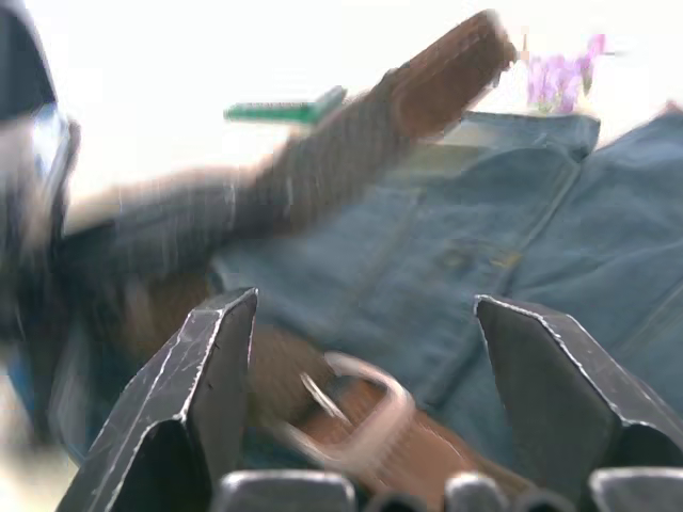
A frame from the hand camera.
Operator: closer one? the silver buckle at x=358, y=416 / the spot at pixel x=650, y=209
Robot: The silver buckle at x=358, y=416.
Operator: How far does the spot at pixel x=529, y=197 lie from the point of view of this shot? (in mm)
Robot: Approximately 277 millimeters.
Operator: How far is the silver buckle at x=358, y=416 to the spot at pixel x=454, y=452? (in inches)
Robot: Approximately 1.3 inches.
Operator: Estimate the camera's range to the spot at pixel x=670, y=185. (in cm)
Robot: Approximately 26.8 centimeters.
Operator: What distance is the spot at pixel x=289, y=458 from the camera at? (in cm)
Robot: Approximately 14.5 centimeters.
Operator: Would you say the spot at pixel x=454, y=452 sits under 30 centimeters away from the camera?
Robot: Yes.
